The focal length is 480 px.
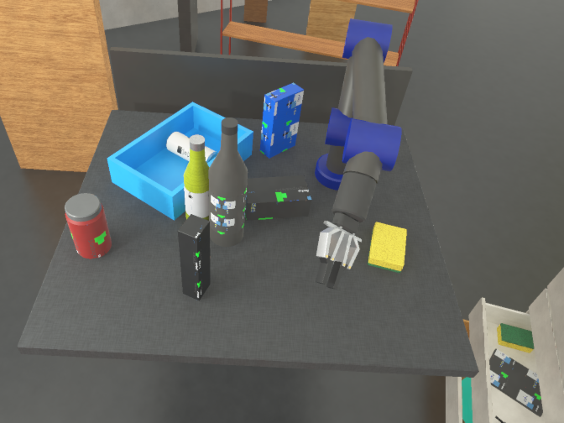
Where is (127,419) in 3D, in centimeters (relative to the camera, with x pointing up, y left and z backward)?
(-71.7, 53.4, -161.9)

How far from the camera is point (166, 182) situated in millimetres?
1145

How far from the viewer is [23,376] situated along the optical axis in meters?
1.676

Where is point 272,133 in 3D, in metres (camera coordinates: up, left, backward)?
(0.194, 0.024, -1.192)

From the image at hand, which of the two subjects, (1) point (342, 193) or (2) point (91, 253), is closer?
(1) point (342, 193)

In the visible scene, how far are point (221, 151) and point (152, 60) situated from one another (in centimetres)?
61.6

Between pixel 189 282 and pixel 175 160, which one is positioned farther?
pixel 175 160

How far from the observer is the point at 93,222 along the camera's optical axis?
35.37 inches

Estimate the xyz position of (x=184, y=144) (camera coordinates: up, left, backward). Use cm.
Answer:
(16.6, 24.2, -117.3)

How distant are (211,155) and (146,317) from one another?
434 mm

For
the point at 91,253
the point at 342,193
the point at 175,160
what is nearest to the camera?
the point at 342,193

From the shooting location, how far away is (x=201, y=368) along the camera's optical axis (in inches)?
69.93

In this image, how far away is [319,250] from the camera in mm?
855

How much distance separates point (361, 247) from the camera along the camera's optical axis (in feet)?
3.516

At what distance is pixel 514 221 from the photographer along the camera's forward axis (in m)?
2.498

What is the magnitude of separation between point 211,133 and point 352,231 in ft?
1.846

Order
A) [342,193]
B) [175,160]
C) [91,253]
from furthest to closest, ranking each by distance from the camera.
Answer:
[175,160] > [91,253] > [342,193]

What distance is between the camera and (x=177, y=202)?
3.424ft

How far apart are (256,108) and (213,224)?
583 millimetres

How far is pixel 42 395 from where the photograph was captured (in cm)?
163.8

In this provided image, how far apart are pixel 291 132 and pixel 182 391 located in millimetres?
1046

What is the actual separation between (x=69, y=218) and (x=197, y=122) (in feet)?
1.631
